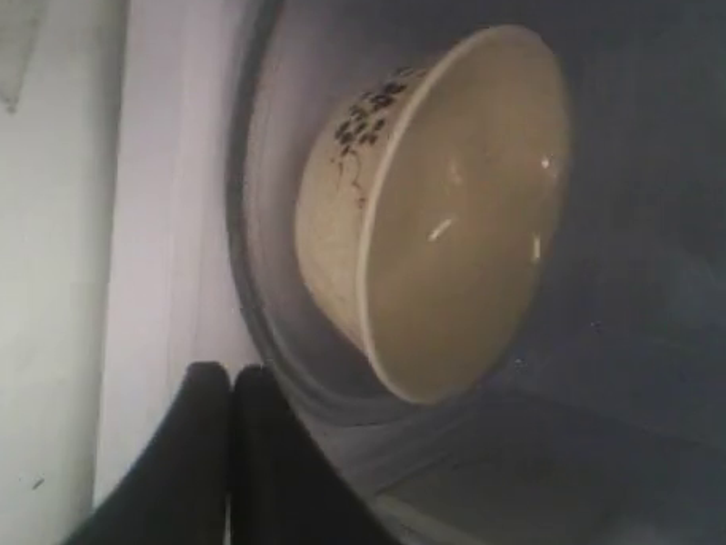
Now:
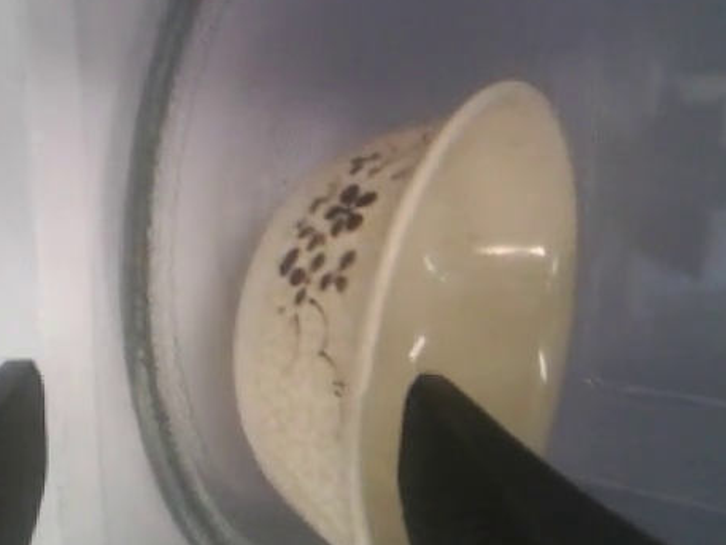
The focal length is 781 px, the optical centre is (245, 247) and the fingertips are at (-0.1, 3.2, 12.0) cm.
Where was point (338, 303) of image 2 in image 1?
[369, 151]
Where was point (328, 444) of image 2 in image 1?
[349, 239]
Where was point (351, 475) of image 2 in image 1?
[362, 256]
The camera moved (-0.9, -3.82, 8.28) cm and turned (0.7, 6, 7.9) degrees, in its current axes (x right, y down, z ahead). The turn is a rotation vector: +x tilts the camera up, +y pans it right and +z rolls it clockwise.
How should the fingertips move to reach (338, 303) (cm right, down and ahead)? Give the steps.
In image 1: (369, 151)
Lens distortion: small
Without the rotation = (369, 151) rotated by (-0.7, -6, -7.9) degrees = (273, 151)
Parallax in y = 151 - 303 = -152 px
Pixels from centre = 151 - 247 = -96 px
Depth = (focal length * move down - pixels from centre * move ahead) / parallax = (781 * (-3.82) - (-96) * 8.28) / (-152) = (-2983.42 - (-794.88)) / (-152) = -2188.54 / (-152) = 14.4 cm
Right of the camera = (x - centre x) * depth / focal length = (338 - 245) * 14.4 / 781 = 1.7 cm
Down from the camera = (y - centre y) * depth / focal length = (303 - 247) * 14.4 / 781 = 1.0 cm
From the fingertips = (right, down, depth) - fingertips = (1.7, 1.0, 14.4) - (-0.1, 3.2, 12.0) = (1.8, -2.2, 2.4) cm
Between the fingers? no
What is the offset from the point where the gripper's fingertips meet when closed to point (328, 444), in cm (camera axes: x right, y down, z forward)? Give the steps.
In image 1: (349, 239)
Lens distortion: small
Without the rotation = (349, 239) rotated by (-0.7, -6, -7.9) degrees = (265, 240)
Parallax in y = 240 - 444 = -204 px
Pixels from centre = 240 - 247 = -7 px
Depth = (focal length * move down - pixels from centre * move ahead) / parallax = (781 * (-3.82) - (-7) * 8.28) / (-204) = (-2983.42 - (-57.96)) / (-204) = -2925.46 / (-204) = 14.3 cm
Right of the camera = (x - centre x) * depth / focal length = (328 - 245) * 14.3 / 781 = 1.5 cm
Down from the camera = (y - centre y) * depth / focal length = (444 - 247) * 14.3 / 781 = 3.6 cm
From the fingertips = (right, down, depth) - fingertips = (1.5, 3.6, 14.3) - (-0.1, 3.2, 12.0) = (1.6, 0.4, 2.3) cm
Between the fingers? no
